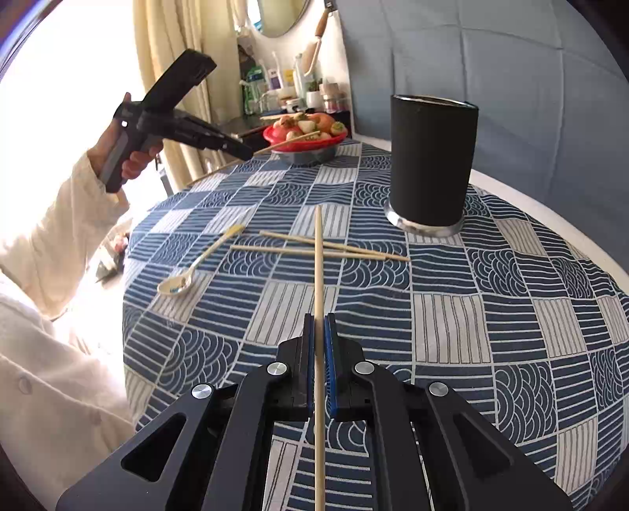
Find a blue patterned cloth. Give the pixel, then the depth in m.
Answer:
[471, 315], 0.187 m

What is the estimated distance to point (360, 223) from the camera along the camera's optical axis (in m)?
0.311

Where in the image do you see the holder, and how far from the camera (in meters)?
(431, 161), 0.220 meters

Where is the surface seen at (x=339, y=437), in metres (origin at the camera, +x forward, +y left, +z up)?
(0.134, -0.018, -0.122)

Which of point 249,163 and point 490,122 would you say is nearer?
point 490,122

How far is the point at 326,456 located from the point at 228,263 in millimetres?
235

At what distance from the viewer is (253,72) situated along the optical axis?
82.0 cm

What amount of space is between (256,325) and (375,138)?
621 mm

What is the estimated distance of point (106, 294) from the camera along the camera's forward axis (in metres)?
1.291

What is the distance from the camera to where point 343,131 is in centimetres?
44.5

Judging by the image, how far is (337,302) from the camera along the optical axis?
0.736 ft

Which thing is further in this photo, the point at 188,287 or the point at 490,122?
the point at 490,122

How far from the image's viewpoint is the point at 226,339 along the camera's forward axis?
20.7cm

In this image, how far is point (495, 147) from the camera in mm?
328

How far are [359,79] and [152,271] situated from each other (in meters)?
0.683

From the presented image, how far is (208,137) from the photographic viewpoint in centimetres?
21.9

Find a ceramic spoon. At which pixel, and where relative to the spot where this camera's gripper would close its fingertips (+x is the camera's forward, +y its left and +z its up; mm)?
(185, 281), offset (137, 158, 12)

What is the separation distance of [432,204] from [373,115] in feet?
1.536

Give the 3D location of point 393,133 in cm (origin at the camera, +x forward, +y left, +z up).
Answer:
(24.2, -9.3, 14.9)

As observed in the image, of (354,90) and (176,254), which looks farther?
(354,90)
